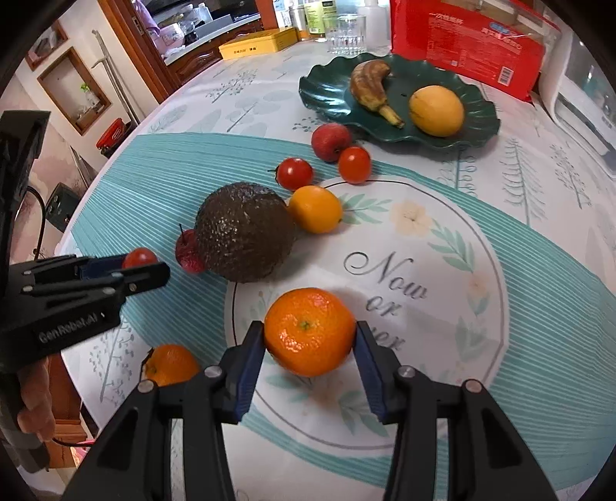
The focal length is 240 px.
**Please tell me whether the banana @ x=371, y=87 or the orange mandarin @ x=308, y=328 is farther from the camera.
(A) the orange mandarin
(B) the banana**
(B) the banana

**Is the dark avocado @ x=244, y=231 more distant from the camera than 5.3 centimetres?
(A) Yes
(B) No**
(A) Yes

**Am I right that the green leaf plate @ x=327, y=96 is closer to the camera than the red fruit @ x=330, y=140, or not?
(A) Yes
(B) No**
(B) No

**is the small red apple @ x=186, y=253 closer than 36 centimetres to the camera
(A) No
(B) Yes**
(B) Yes

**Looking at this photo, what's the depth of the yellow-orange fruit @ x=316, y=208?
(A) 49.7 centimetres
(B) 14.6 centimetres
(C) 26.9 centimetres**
(B) 14.6 centimetres

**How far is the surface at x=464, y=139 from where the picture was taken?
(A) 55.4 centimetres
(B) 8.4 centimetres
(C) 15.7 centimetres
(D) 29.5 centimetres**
(C) 15.7 centimetres

